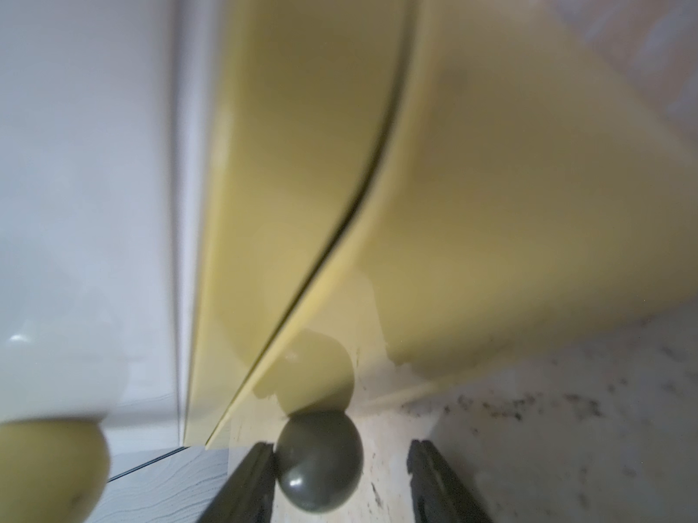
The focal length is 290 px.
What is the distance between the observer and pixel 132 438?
0.330ft

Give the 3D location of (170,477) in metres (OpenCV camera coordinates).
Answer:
(-0.329, 0.370, 0.511)

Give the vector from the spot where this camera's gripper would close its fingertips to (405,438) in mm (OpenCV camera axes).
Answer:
(22, 4, 11)

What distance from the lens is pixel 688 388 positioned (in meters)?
0.048

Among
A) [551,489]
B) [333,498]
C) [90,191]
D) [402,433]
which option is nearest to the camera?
[90,191]

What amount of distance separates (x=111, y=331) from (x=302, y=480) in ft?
0.218

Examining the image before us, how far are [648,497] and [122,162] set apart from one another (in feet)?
0.298

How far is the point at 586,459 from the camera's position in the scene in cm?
5.7

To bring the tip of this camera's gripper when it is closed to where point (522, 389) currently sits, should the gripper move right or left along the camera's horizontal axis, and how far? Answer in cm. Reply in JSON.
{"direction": "right", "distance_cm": 4.3}

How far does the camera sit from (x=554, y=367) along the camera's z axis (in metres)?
0.065

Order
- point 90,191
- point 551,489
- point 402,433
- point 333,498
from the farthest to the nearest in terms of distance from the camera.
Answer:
point 402,433 > point 333,498 > point 551,489 > point 90,191

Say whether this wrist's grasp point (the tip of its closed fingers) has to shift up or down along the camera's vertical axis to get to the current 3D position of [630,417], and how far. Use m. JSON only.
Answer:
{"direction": "up", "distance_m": 0.030}

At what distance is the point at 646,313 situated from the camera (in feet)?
0.179

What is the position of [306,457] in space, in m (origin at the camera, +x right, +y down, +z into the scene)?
(-0.013, 0.055, 0.084)

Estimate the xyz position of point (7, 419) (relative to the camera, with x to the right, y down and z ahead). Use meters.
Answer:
(-0.076, 0.033, 0.061)

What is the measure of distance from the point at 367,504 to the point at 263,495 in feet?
0.211

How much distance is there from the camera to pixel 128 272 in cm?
3.9

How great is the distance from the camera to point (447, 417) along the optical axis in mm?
88

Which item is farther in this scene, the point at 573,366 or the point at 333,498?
the point at 333,498

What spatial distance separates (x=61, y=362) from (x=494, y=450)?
95 millimetres

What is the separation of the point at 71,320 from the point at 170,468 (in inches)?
25.86

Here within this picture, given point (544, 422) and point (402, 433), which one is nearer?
point (544, 422)

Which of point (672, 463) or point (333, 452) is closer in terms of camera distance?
point (672, 463)

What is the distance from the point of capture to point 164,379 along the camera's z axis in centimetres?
6.2

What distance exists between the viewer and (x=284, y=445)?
87mm

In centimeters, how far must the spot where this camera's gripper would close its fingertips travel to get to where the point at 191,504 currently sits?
61.5
